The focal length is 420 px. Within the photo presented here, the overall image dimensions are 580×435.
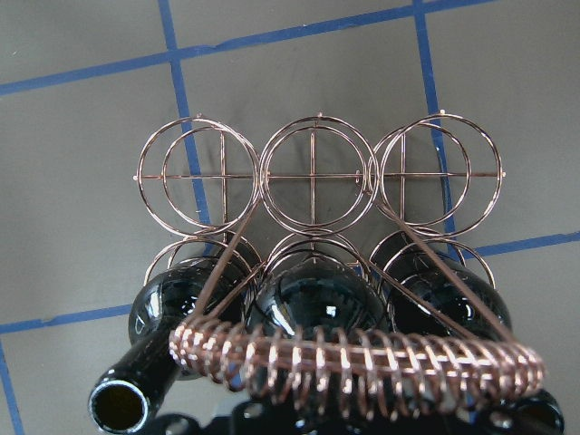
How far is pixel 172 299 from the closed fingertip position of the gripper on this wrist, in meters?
0.124

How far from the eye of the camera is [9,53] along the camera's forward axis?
406 millimetres

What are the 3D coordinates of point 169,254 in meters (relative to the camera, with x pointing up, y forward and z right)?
(-0.040, 0.424, -0.128)

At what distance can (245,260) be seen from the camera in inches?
12.81

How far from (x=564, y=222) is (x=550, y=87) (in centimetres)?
13.2

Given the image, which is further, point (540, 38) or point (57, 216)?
point (57, 216)

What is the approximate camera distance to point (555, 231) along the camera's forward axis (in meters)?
0.412

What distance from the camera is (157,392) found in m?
0.177

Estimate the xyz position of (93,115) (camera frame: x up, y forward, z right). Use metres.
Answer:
(0.098, 0.411, -0.198)

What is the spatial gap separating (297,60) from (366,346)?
1.146 ft

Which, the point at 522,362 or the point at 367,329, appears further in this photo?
the point at 367,329

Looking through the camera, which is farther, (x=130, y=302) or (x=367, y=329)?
(x=130, y=302)

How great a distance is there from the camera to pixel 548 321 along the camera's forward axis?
422mm

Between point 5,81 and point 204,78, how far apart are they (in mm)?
197

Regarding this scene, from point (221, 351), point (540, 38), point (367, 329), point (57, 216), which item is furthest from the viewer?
point (57, 216)

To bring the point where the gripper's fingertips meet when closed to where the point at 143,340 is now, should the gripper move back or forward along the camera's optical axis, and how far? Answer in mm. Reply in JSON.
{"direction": "forward", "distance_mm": 46}

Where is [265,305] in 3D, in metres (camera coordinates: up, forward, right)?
(-0.043, 0.199, -0.014)

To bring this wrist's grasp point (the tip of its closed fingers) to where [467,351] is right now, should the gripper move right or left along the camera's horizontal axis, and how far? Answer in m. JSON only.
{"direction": "right", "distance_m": 0.032}

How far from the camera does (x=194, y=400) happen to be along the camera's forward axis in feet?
1.448

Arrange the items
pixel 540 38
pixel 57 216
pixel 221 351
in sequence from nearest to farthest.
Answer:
pixel 221 351 → pixel 540 38 → pixel 57 216

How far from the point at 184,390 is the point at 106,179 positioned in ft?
0.761

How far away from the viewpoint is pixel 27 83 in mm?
409

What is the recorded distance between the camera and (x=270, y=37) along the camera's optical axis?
1.309 ft

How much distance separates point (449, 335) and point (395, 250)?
12.0 centimetres

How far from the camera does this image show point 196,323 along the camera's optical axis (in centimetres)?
10.7

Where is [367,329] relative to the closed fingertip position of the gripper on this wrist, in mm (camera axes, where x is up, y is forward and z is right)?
(7, 33, 22)

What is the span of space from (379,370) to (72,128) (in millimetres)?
414
